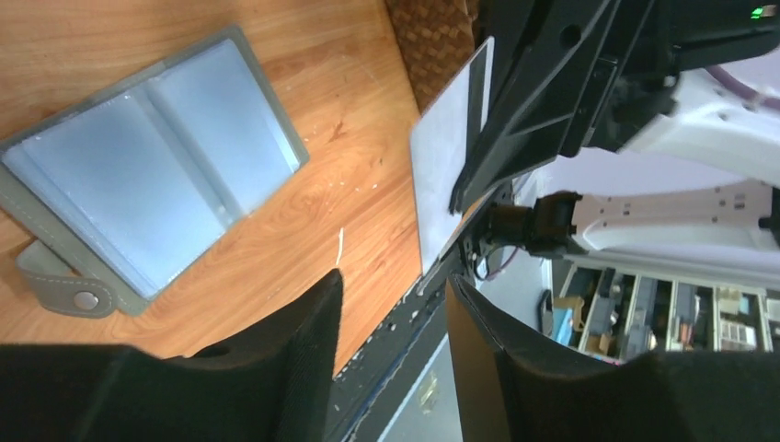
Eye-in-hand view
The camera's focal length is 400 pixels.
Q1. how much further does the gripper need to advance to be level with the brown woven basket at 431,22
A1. 0.292 meters.

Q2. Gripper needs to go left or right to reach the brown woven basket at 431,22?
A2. Right.

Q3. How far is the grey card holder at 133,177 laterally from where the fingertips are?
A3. Left 0.144 meters.

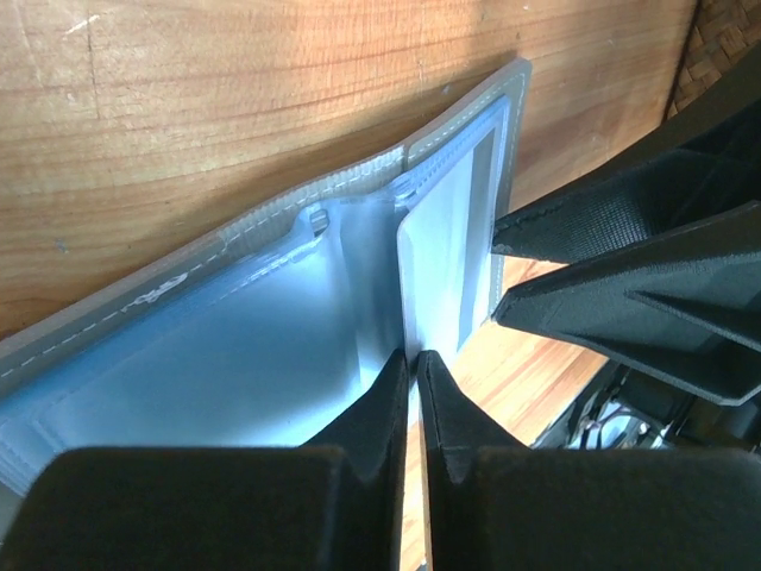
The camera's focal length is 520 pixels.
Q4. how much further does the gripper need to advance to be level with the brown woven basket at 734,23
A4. 0.157 meters.

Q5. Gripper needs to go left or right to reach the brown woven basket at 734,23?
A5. Right.

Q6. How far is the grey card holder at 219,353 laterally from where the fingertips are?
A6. Left 0.039 meters.

